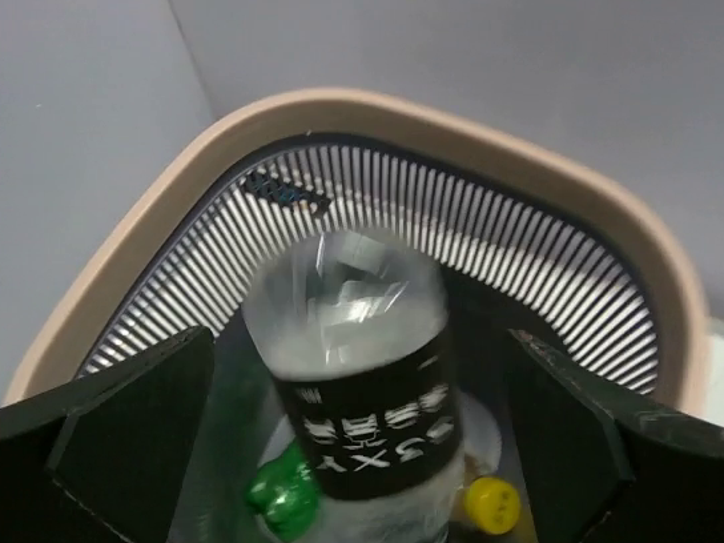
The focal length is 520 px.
| sensor-to-bin at [491, 143] distance | 9.5 inches |
| shallower of point [204, 254] and the green bottle at [278, 495] | point [204, 254] |
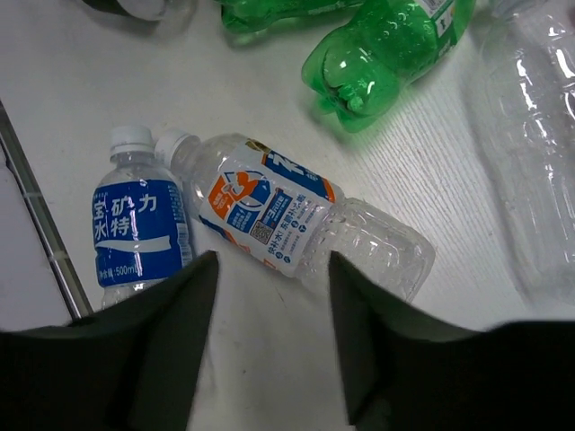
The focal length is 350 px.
| sensor-to-blue-orange label at [278, 220] distance | 8.2 inches |
| shallower of point [381, 320] and the green bottle at [386, 54] | point [381, 320] |
